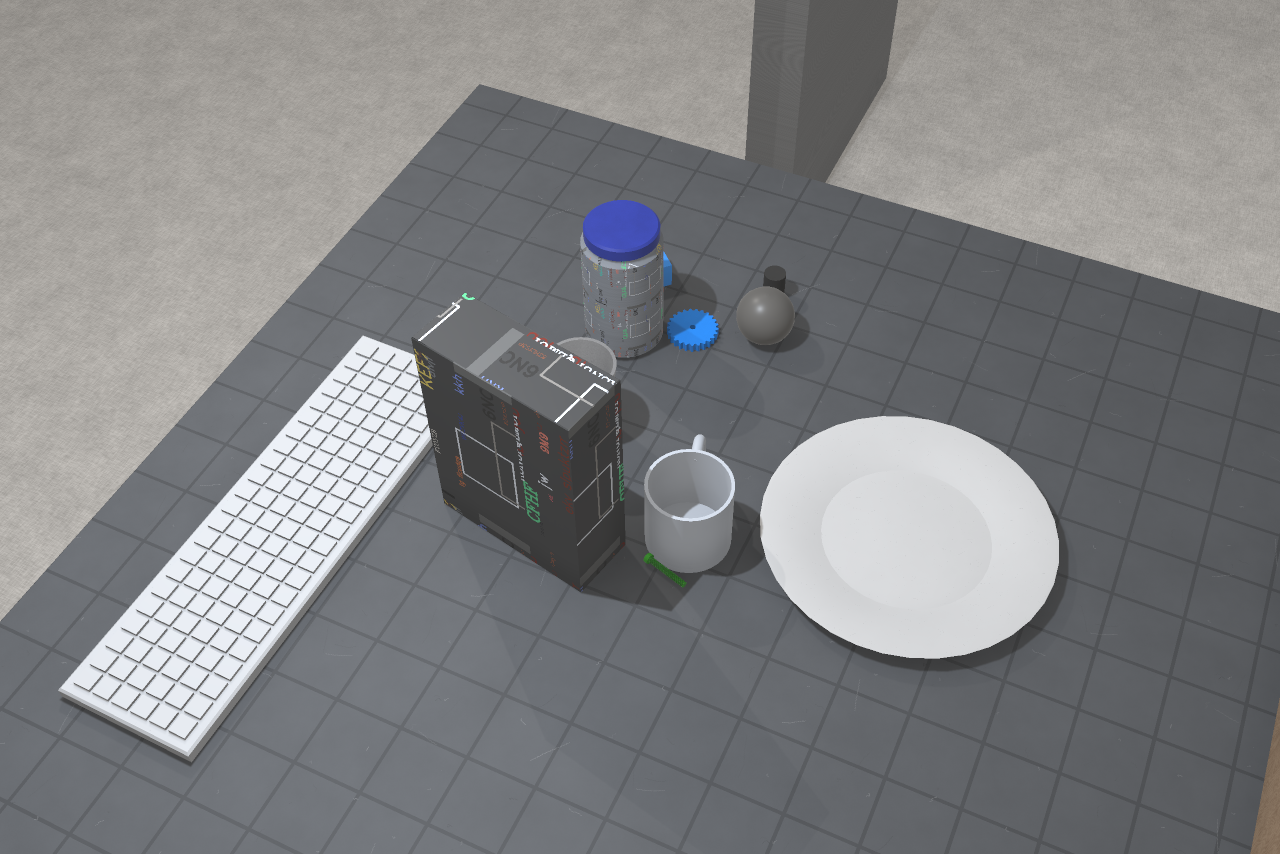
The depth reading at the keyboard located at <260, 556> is 1.2 m.
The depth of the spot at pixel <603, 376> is 1.0 m.
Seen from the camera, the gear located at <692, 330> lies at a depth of 1.3 m.
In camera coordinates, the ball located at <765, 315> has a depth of 1.3 m.
